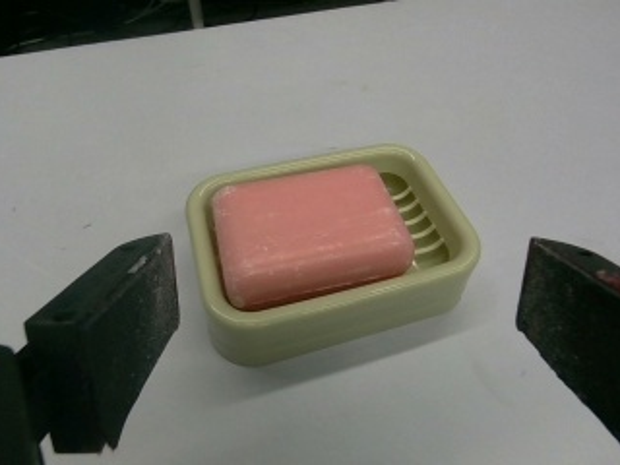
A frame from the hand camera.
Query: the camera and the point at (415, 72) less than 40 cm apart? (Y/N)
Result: Y
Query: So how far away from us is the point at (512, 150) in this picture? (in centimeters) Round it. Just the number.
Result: 27
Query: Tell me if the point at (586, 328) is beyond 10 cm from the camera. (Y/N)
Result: N
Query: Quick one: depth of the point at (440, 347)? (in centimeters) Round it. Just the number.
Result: 19
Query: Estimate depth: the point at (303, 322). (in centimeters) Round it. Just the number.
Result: 16
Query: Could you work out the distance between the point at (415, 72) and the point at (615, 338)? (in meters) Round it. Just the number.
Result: 0.29
